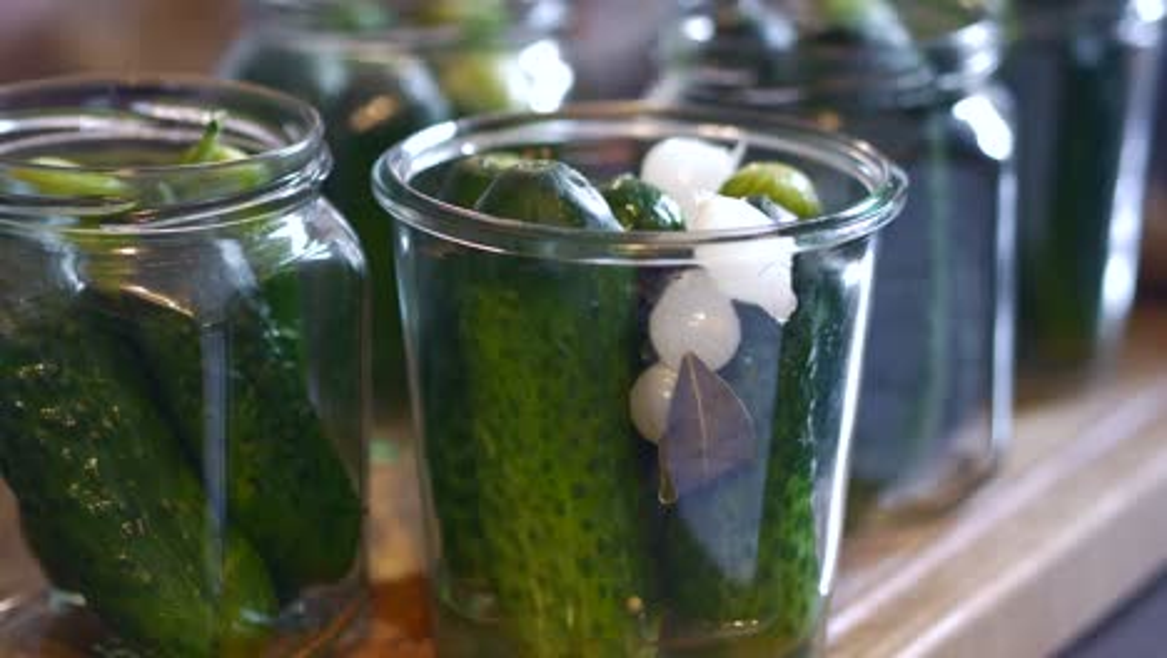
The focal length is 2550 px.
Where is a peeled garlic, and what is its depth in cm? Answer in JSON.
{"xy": [746, 257], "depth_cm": 48.2}
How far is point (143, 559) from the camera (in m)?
0.495
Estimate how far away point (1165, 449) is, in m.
0.664
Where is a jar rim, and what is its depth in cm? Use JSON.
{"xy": [637, 128], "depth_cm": 57.6}
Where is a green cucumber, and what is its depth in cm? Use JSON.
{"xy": [255, 432], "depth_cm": 50.6}
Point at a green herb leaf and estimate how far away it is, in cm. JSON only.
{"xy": [704, 429], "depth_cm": 48.3}
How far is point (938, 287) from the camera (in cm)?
60.9
